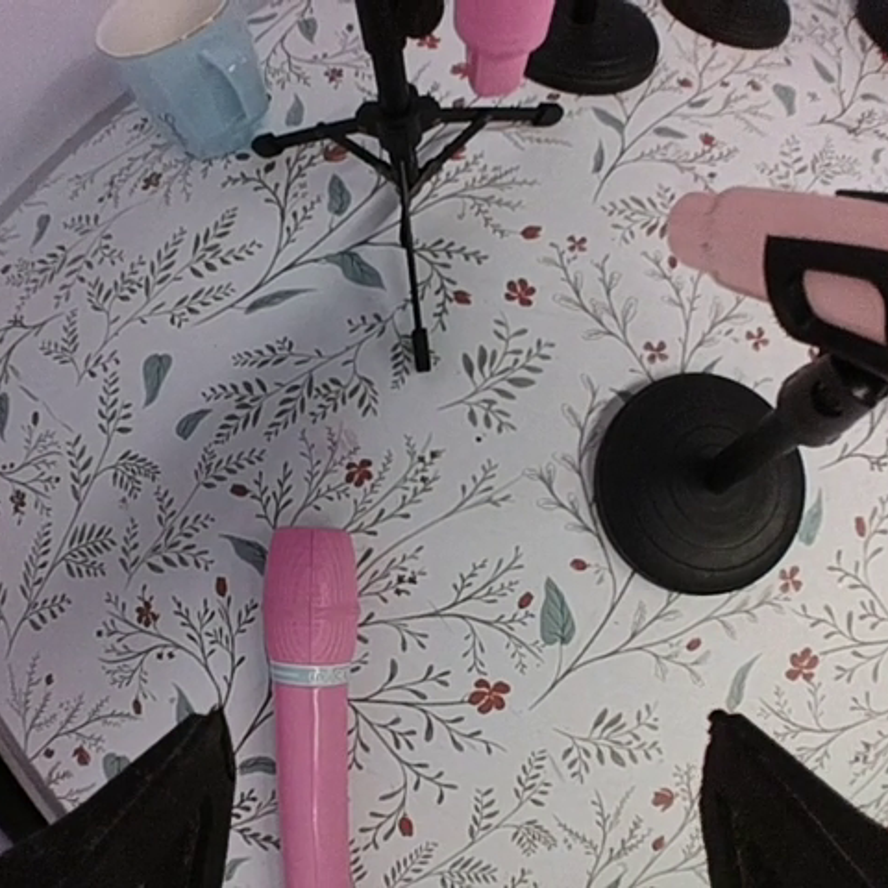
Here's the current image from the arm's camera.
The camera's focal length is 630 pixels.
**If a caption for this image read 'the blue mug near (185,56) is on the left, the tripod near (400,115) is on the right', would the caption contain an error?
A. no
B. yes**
A

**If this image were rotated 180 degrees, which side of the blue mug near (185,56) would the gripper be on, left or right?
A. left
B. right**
A

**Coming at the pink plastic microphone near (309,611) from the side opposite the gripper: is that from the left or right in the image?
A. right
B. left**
B

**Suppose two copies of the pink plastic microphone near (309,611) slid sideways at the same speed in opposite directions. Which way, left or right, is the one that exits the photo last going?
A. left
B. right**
B

